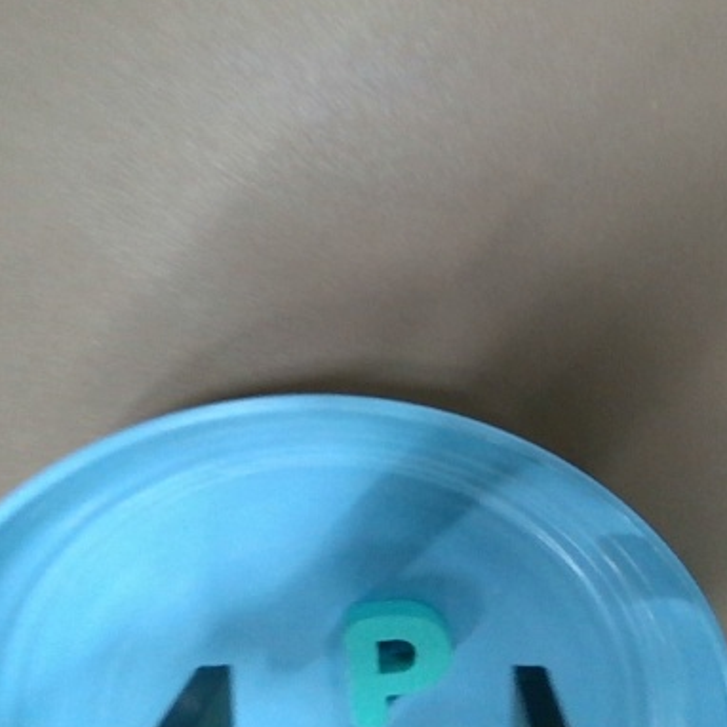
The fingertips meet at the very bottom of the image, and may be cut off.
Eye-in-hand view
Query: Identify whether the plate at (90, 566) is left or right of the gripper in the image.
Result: Left.
